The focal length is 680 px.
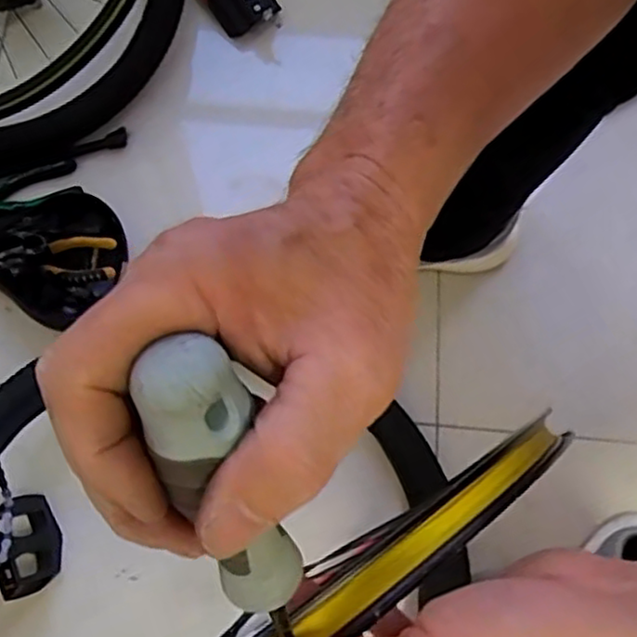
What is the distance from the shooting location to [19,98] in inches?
29.15

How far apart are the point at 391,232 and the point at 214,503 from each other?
0.326 ft

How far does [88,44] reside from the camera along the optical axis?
725 millimetres

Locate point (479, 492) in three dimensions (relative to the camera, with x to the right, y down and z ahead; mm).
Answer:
(77, 84, 343)

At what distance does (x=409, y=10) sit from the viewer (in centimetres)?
25.2

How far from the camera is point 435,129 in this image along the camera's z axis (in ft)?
0.767

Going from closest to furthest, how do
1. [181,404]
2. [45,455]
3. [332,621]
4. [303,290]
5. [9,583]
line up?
1. [181,404]
2. [303,290]
3. [332,621]
4. [9,583]
5. [45,455]

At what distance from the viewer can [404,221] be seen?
0.738ft

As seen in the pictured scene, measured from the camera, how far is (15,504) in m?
0.653

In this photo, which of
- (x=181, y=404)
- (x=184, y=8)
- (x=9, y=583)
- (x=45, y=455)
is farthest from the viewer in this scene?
(x=184, y=8)

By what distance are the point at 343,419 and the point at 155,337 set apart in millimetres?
54

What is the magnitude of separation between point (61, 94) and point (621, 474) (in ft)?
2.508

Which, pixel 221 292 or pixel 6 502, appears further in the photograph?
pixel 6 502

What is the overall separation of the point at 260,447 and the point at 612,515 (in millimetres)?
695

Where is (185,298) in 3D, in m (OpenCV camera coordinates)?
(-0.035, -0.005, 0.178)

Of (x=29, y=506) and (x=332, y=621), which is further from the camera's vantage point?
(x=29, y=506)

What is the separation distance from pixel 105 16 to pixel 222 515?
2.328 ft

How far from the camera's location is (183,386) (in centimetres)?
16.8

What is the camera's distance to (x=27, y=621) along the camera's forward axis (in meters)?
0.687

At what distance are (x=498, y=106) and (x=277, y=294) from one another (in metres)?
0.128

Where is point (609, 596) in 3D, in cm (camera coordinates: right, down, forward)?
(10.2, 9.8, 25.5)

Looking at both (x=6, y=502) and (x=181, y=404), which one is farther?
(x=6, y=502)

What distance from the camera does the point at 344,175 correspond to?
22.9cm
